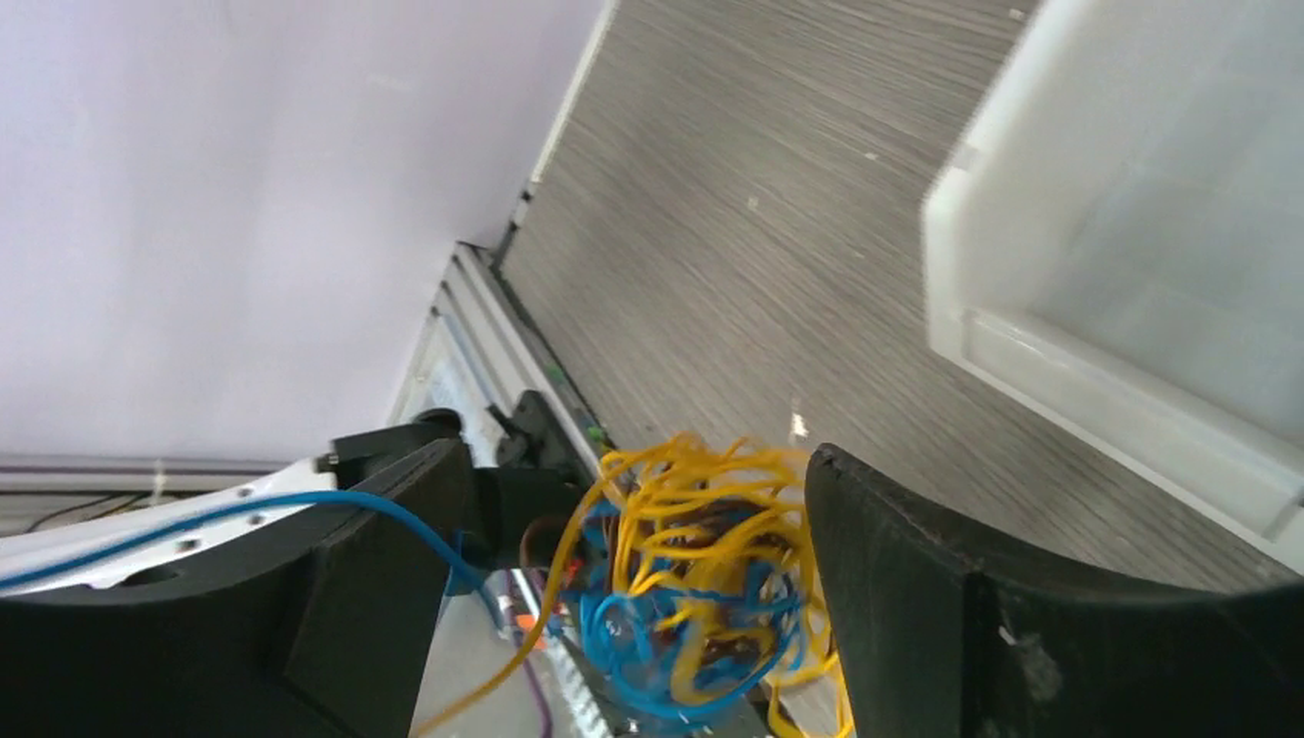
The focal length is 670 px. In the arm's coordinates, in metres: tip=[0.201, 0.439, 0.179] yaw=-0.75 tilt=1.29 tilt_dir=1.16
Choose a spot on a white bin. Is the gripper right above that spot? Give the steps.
White bin: at (1115, 203)
Where the gripper would land: (960, 495)
Error right in the picture ≈ 0.068 m
Error up in the picture ≈ 0.092 m
Picture right, in the arm's axes = (cos(yaw), sin(yaw)) = (cos(-0.75), sin(-0.75)) = (0.732, -0.682)
Picture up, in the arm's axes = (-sin(yaw), cos(yaw)) = (0.682, 0.732)
Move = error right · picture right + error up · picture up = 0.068 · (0.732, -0.682) + 0.092 · (0.682, 0.732) = (0.113, 0.021) m
New position = tip + move = (0.201, 0.439) + (0.113, 0.021) = (0.314, 0.460) m
Distance to move = √(0.113² + 0.021²) = 0.115 m
Lined up (within 0.02 m)? 0.115 ≥ 0.02, so no
